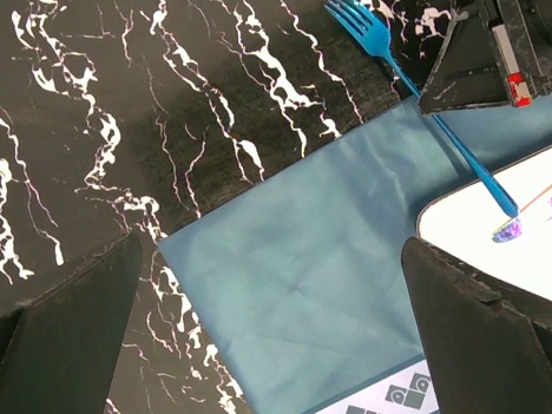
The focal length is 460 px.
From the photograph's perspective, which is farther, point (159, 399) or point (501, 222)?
point (159, 399)

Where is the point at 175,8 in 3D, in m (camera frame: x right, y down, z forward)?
(-0.086, -0.169, 0.384)

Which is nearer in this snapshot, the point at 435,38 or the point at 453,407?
the point at 453,407

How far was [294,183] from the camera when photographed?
386 millimetres

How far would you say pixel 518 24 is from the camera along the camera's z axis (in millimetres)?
240

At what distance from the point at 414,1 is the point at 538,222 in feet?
0.66

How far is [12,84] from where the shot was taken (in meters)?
0.40

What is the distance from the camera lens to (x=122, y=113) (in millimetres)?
397

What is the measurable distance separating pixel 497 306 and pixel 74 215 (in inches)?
15.28

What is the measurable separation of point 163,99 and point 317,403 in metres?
0.29

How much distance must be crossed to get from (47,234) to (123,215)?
73 mm

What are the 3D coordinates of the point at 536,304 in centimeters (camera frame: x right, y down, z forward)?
(5.2, 1.9, 9.1)

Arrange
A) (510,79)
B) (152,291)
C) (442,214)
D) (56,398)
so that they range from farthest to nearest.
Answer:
(152,291) > (442,214) > (510,79) > (56,398)

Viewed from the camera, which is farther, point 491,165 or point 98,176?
point 98,176

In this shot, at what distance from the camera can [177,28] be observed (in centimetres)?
38.6

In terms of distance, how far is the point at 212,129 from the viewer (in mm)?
391

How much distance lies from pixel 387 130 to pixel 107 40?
0.25m

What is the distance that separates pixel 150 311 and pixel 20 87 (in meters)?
0.23

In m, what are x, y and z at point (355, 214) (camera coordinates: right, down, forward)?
(0.066, 0.006, 0.384)

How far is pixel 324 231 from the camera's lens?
1.273 ft

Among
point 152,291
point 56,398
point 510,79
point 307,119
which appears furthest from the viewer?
point 152,291

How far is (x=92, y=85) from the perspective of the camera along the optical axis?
0.40 meters

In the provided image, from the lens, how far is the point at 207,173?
395 mm
